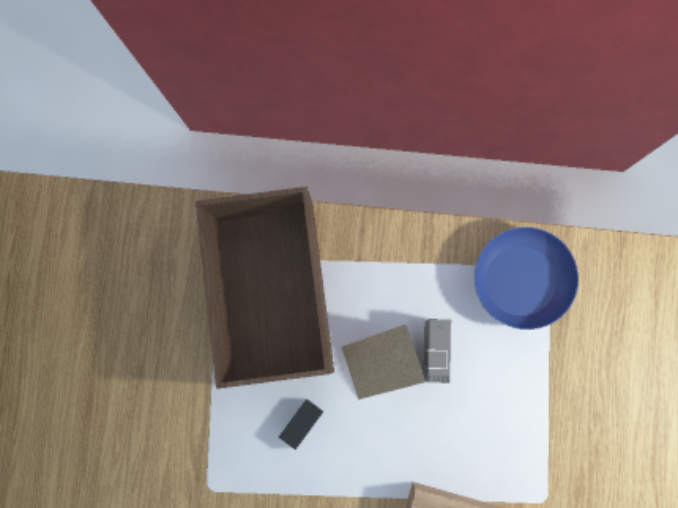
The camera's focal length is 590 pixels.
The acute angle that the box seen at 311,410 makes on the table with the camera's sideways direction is 53 deg.
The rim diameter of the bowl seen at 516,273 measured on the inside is 11.4 cm.
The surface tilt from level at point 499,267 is 1 deg.
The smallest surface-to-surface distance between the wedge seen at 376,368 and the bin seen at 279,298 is 1.2 cm.
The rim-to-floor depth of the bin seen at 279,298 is 7.3 cm.
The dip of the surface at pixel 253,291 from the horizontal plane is 0 deg.
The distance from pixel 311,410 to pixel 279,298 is 13.6 cm.
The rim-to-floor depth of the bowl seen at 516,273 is 2.5 cm.
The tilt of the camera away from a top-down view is 10 deg.
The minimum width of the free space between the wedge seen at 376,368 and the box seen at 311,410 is 4.2 cm.
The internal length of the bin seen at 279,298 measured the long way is 19.0 cm.
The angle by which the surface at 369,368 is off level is 41 deg.
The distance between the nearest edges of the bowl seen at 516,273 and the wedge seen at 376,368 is 9.0 cm.
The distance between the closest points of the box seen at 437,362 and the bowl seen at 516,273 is 4.1 cm.
